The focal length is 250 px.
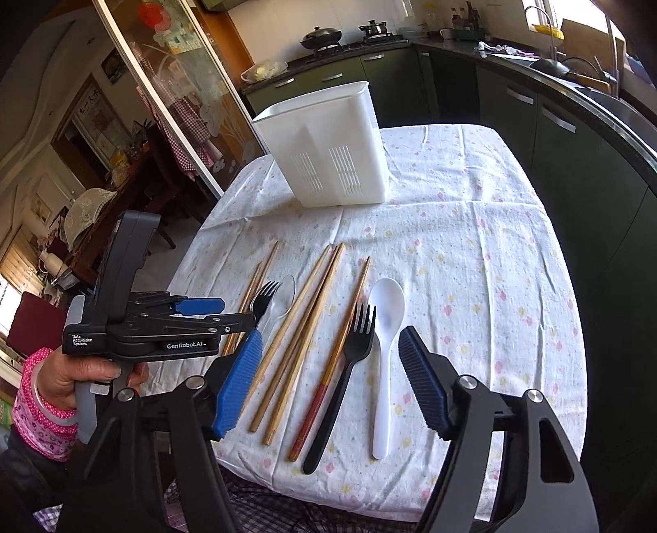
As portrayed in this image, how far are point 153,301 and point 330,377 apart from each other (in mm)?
183

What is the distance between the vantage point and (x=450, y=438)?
0.060 metres

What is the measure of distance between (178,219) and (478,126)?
2.672 meters

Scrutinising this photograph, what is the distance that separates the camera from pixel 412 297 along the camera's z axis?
240mm

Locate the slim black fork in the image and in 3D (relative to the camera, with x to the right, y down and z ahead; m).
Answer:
(348, 368), at (0.020, 0.088, 0.214)

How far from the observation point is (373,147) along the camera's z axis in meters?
0.262

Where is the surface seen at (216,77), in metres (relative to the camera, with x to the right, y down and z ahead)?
(-0.731, -1.285, 1.190)

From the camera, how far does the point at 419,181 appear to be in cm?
33.5

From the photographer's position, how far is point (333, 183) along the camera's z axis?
0.322 metres

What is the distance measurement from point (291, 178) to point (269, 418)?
300 millimetres

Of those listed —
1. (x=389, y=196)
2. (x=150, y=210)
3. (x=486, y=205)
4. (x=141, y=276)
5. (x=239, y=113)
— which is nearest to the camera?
(x=486, y=205)

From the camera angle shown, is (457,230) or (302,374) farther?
(457,230)

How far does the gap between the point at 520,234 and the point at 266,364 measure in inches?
12.70

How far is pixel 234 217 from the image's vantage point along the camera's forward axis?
1.467ft

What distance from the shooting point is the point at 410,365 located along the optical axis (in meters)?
0.102

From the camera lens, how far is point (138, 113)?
1826 mm

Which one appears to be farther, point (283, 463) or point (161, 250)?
point (161, 250)

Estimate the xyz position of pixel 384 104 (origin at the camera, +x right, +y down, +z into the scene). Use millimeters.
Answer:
(433, -1234, 1544)

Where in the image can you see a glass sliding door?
(172, 81)
